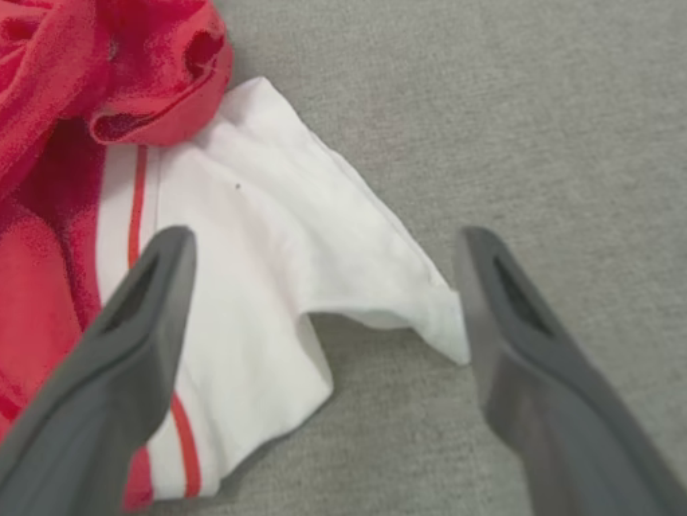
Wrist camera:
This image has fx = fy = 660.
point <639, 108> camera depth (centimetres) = 21.7
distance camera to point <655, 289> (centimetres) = 17.7
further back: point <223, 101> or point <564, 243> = point <223, 101>
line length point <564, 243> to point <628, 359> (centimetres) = 3.7
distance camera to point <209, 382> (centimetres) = 17.6
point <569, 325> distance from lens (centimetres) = 17.5
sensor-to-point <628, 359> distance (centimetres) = 16.8
